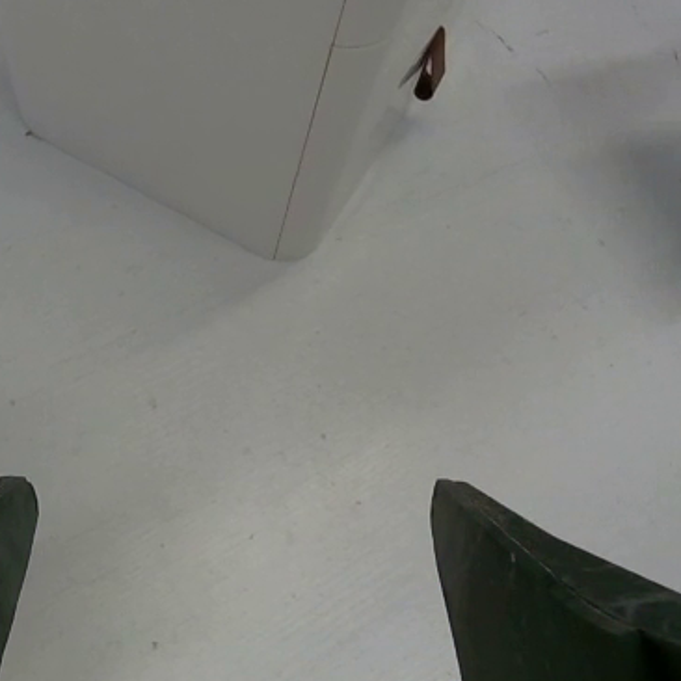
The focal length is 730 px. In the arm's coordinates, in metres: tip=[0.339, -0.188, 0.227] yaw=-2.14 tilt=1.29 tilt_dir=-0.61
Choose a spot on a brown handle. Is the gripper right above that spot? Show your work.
Brown handle: at (432, 71)
Spot straight below the gripper: (187, 622)
Error right in the picture ≈ 0.124 m
Error up in the picture ≈ 0.296 m
Picture right, in the arm's axes = (cos(yaw), sin(yaw)) = (cos(-2.14), sin(-2.14)) = (-0.539, -0.842)
Picture up, in the arm's axes = (-sin(yaw), cos(yaw)) = (0.842, -0.539)
Move = error right * picture right + error up * picture up = 0.124 * (-0.539, -0.842) + 0.296 * (0.842, -0.539) = (0.182, -0.264) m
Goal = tip + move = (0.339, -0.188) + (0.182, -0.264) = (0.521, -0.452) m
Distance to move = sqrt(0.182^2 + (-0.264)^2) = 0.321 m
Lined up (within 0.02 m)? 0.321 >= 0.02, so no
